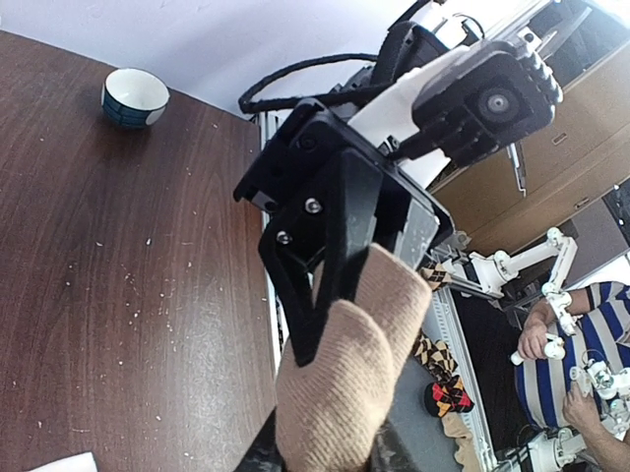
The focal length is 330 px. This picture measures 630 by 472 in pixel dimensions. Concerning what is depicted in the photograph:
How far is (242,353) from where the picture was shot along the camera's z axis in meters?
0.409

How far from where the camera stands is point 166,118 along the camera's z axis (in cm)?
52.4

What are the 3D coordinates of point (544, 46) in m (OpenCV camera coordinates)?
(0.502, -0.454, 0.543)

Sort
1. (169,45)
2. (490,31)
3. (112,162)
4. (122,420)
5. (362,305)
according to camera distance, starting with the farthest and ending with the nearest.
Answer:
(490,31) → (169,45) → (112,162) → (122,420) → (362,305)

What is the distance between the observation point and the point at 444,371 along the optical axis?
24.54 inches

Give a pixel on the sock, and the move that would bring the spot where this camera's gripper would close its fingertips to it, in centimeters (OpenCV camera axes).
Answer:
(345,393), offset (0.4, -1.9, -2.2)

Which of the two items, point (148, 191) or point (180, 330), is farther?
point (148, 191)

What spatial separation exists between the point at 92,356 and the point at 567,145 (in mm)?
3009

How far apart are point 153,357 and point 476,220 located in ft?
9.336

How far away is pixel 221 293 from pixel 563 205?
296.3cm

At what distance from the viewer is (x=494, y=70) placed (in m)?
0.089

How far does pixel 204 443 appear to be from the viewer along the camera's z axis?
312mm

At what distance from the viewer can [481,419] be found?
0.668m

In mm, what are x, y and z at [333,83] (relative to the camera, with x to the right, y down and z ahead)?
(21, -364, 678)

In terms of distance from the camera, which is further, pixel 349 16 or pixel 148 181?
pixel 349 16

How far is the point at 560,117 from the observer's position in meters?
2.095

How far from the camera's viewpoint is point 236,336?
0.416 m

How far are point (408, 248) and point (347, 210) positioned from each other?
2.9 cm
